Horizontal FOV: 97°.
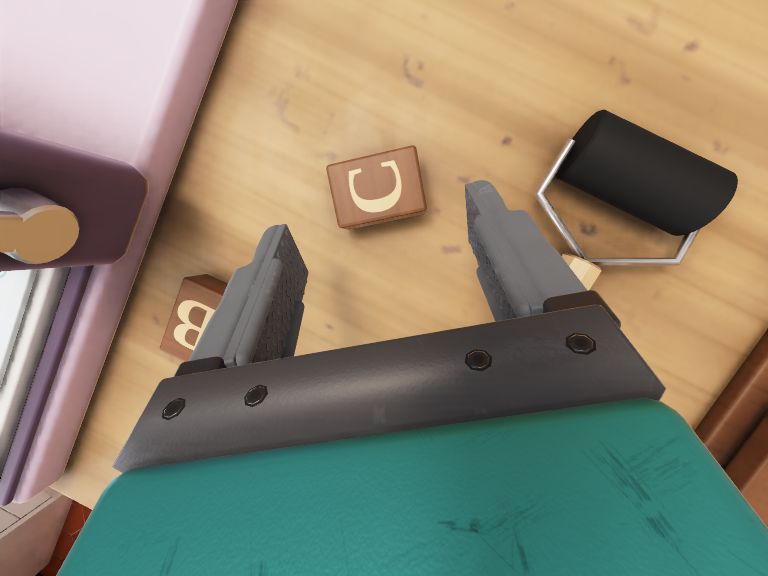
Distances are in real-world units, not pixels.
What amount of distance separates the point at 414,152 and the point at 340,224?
5.5 cm

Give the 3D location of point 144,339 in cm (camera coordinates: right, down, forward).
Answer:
(-16.4, 3.5, 23.1)

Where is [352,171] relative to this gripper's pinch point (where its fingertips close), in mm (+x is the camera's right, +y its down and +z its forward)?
(-15, -37, 30)

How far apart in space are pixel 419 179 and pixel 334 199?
0.155 feet

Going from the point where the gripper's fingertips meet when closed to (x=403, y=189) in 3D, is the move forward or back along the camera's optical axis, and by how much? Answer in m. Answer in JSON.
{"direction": "forward", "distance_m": 0.029}

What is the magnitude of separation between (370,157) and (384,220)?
3.4 centimetres

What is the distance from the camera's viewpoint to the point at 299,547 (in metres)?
0.04

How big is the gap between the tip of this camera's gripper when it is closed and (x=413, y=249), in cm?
5.9

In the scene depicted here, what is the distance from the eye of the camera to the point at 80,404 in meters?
0.23

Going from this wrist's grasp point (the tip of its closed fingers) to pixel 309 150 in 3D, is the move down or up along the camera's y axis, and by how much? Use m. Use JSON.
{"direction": "up", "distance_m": 0.058}

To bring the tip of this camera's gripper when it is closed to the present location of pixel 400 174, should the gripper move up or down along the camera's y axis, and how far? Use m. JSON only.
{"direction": "up", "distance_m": 0.035}

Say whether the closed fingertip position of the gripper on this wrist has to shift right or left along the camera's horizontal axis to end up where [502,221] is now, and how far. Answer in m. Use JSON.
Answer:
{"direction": "right", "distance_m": 0.040}

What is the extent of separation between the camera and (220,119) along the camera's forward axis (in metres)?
0.21

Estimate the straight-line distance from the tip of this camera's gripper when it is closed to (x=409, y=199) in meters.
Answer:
0.04

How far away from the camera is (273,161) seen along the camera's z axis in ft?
0.68

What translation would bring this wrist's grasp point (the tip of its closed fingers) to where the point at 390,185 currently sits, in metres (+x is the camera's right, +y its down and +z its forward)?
(0.005, -0.030, 0.029)

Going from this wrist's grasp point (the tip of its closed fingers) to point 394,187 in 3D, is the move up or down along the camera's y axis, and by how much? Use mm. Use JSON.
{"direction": "up", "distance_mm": 28}

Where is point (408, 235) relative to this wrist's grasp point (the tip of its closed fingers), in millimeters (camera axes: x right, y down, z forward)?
(17, -7, 55)

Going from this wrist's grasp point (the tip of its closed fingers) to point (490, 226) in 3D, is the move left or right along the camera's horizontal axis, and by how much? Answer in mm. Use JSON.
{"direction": "right", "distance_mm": 37}

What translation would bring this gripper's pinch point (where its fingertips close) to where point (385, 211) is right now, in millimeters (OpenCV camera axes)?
(3, -16, 31)
